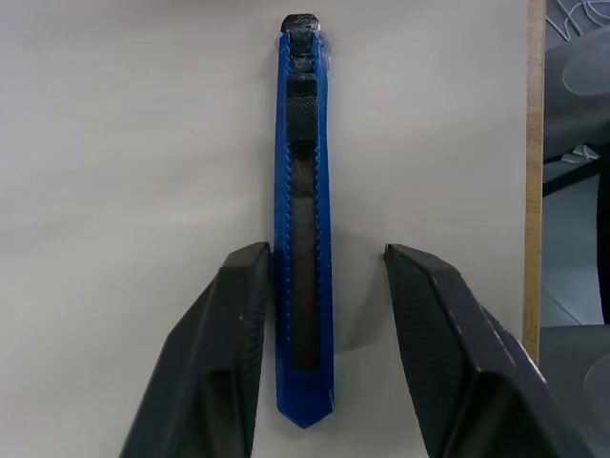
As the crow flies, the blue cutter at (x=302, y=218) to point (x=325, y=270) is 0.6 inches.
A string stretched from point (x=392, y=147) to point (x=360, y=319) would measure 1.9 inches.
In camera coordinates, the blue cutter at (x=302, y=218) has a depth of 4.0 inches.
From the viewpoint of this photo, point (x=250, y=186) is 4.0 inches away.
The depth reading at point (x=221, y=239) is 3.9 inches.
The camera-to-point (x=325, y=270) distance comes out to 4.1 inches.
